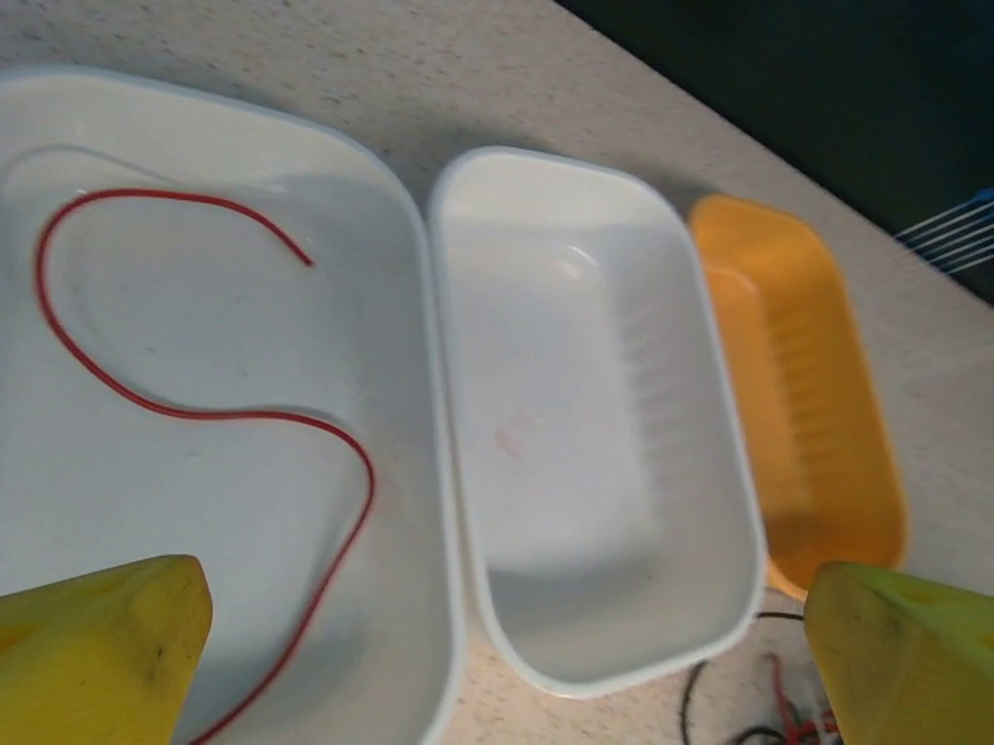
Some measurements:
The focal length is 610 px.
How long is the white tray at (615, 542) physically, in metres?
0.243 metres.
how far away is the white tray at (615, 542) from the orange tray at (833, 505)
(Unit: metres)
0.188 metres.
